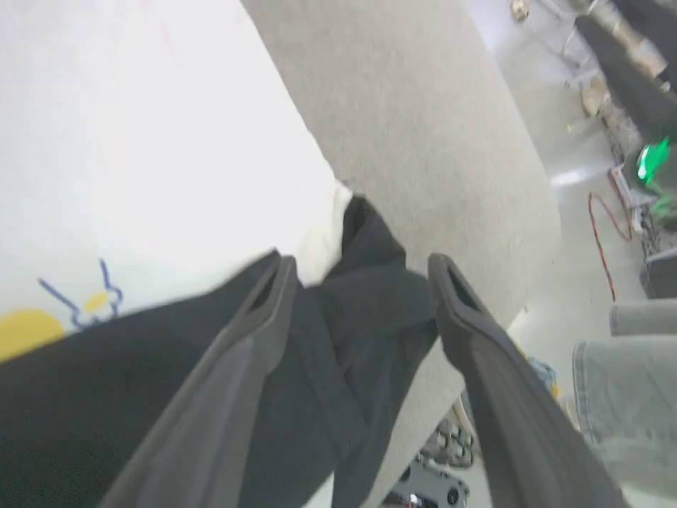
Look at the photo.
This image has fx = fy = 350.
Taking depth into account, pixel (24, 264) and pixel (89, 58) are 9.7 centimetres apart.
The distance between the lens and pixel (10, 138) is 13.0 centimetres.
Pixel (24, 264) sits 12.4 centimetres from the camera.
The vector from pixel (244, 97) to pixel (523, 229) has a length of 28.3 centimetres.
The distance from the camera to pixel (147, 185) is 15.3 centimetres.
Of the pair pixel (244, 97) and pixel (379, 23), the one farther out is pixel (379, 23).
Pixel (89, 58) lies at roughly 15.3 centimetres from the camera.
